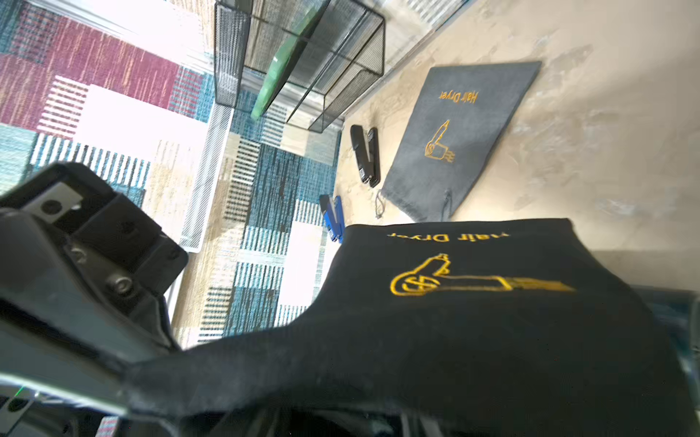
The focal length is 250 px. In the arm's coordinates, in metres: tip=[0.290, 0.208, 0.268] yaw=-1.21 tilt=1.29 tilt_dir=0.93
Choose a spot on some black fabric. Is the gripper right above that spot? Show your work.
Black fabric: at (431, 346)
Where the gripper would land: (347, 356)
Error right in the image ≈ 0.038 m
Error up in the image ≈ 0.002 m
Image right, in the arm's axes = (cos(yaw), sin(yaw)) = (cos(-1.21), sin(-1.21)) = (0.353, -0.936)
Image up, in the arm's axes = (-sin(yaw), cos(yaw)) = (0.936, 0.353)
Move = error right × image right + error up × image up = 0.038 × (0.353, -0.936) + 0.002 × (0.936, 0.353) = (0.015, -0.035) m
Target = tip + move = (0.290, 0.208) + (0.015, -0.035) = (0.305, 0.173) m
Distance to move = √(0.015² + (-0.035)²) = 0.038 m
Lined up (within 0.02 m)? 0.038 ≥ 0.02, so no
